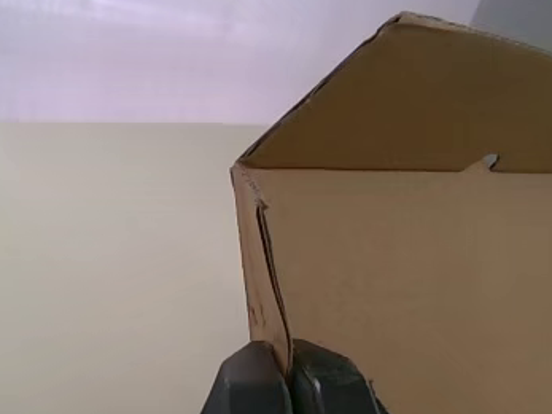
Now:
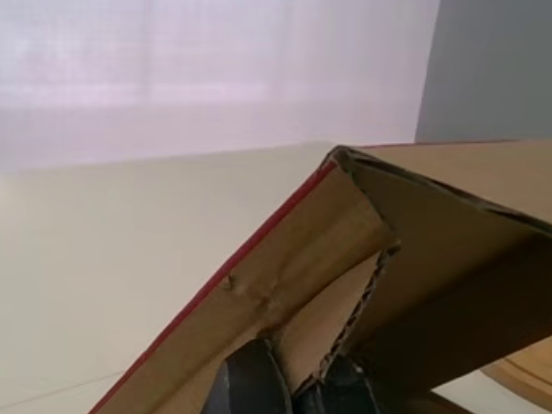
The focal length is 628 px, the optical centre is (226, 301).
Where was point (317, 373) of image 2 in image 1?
on the gripper
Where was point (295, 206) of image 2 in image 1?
on the gripper
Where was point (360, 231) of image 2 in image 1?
moved
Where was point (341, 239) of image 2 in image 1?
moved
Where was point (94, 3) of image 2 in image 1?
out of view
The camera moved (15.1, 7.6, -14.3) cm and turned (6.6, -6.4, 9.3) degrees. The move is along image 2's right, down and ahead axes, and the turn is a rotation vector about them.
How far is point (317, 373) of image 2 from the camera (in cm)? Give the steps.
Match in image 1: it moves with the camera, so can't triangulate
Estimated depth ≈ 7.8 cm
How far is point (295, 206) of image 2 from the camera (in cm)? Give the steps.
Match in image 1: it moves with the camera, so can't triangulate
Estimated depth ≈ 8.9 cm
